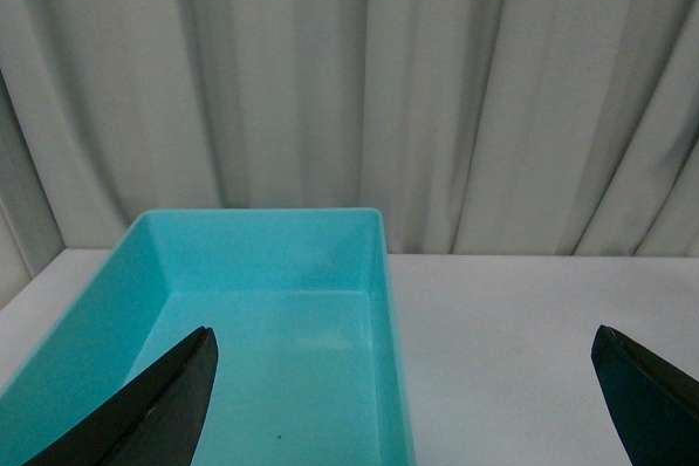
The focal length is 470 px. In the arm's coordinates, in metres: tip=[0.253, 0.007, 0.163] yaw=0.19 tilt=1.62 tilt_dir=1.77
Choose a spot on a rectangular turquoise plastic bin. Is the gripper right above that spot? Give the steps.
Rectangular turquoise plastic bin: pixel (274, 297)
Where the gripper would land: below the picture
Error right in the picture ≈ -0.093 m
Error up in the picture ≈ 0.340 m
Picture right, in the arm's axes = (cos(yaw), sin(yaw)) = (cos(0.19), sin(0.19)) = (0.982, 0.189)
Picture up, in the arm's axes = (-sin(yaw), cos(yaw)) = (-0.189, 0.982)
Move = error right × picture right + error up × picture up = -0.093 × (0.982, 0.189) + 0.340 × (-0.189, 0.982) = (-0.156, 0.316) m
New position = tip + move = (0.253, 0.007) + (-0.156, 0.316) = (0.097, 0.323) m
Distance to move = √((-0.156)² + 0.316²) = 0.352 m
Lined up (within 0.02 m)? 0.352 ≥ 0.02, so no
